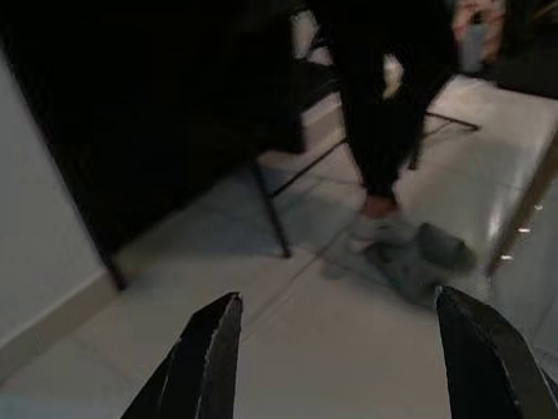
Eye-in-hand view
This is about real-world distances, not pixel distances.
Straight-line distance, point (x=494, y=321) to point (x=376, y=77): 100.2 centimetres.
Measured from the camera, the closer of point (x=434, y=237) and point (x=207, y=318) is point (x=207, y=318).
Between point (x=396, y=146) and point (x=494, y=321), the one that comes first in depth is point (x=494, y=321).
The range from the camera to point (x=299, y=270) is 124.1 centimetres.
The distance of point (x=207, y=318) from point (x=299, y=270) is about 116.4 centimetres.
